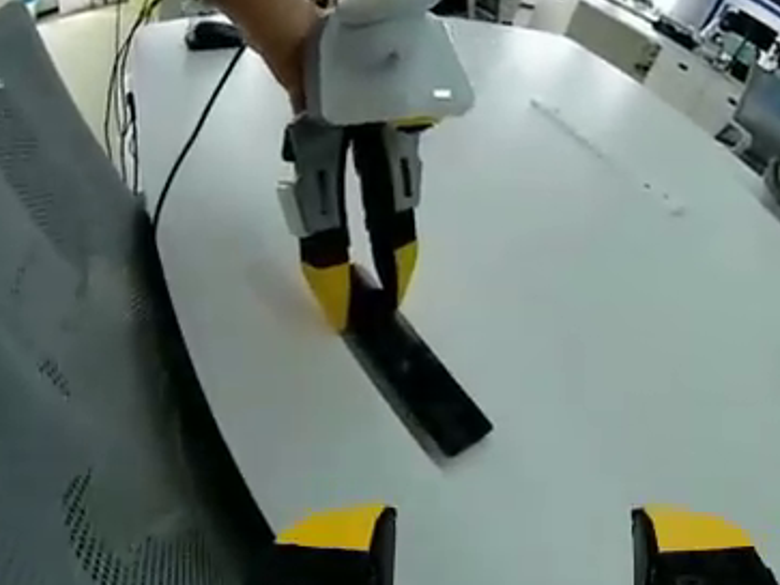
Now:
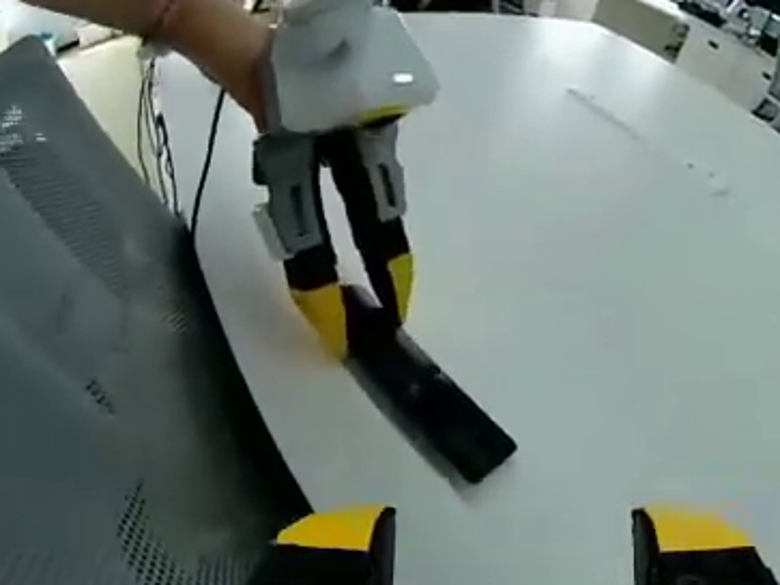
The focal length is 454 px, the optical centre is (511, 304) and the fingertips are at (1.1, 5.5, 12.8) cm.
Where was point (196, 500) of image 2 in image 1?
[143, 488]
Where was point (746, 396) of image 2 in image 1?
[691, 413]
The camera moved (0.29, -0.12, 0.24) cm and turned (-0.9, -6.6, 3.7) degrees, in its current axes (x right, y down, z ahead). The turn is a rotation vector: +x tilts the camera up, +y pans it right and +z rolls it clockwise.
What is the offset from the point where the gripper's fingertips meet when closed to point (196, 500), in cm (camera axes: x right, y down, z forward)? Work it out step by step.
In image 1: (143, 488)
Lens distortion: too large to triangulate
Estimated depth: about 18.2 cm
Right of the camera: about -16.7 cm
Down from the camera: about 10.4 cm
Offset = (right, down, depth) - fingertips = (-16.7, 10.4, 18.2) - (1.1, 5.5, 12.8) = (-17.8, 4.9, 5.4) cm
Between the fingers? no
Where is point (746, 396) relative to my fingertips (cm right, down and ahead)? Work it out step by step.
In image 1: (691, 413)
Lens distortion: too large to triangulate
Estimated depth: about 32.7 cm
Right of the camera: about 19.1 cm
Down from the camera: about 7.5 cm
Offset = (right, down, depth) - fingertips = (19.1, 7.5, 32.7) - (1.1, 5.5, 12.8) = (18.0, 2.0, 19.9) cm
Between the fingers? no
